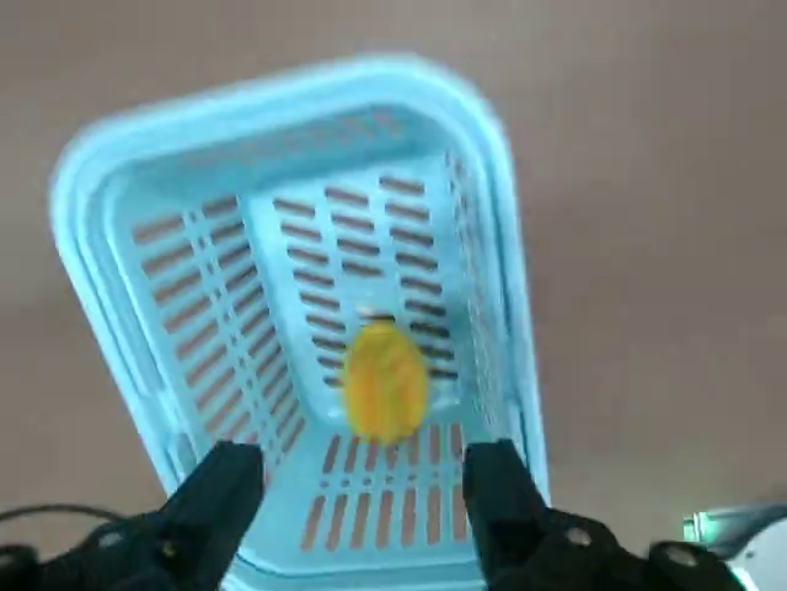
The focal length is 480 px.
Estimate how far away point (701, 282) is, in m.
0.398
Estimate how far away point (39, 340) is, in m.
0.479
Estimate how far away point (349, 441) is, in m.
0.448
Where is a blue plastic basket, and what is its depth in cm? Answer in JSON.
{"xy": [87, 282], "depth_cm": 25.1}
